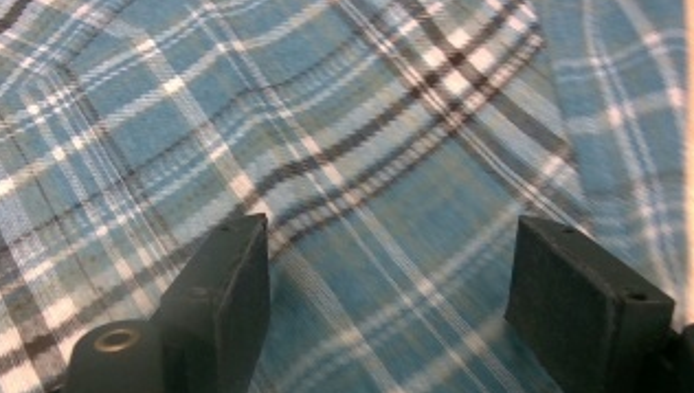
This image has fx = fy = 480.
### Measured from the camera, is the point at 657,345 farther than the point at 640,51? Return a boolean.
false

### Who's farther from the camera here, the point at 36,200 or the point at 14,40?
point at 14,40

### Quick one: depth of the point at 62,227? [centimeters] Digits only.
11.7

### How far into the scene is the point at 532,106, counting from the camera? [centimeters] Digits only.
13.2

### Give an estimate of the distance between the point at 640,51 and the point at 62,227. [centimeters] Digits only.
16.3

### Give me the direct distance from the point at 532,106 to the point at 36,200. [centimeters] Digits only.
13.3

### Give me the range from the camera to the point at 51,214. [centimeters] Digits only.
11.8

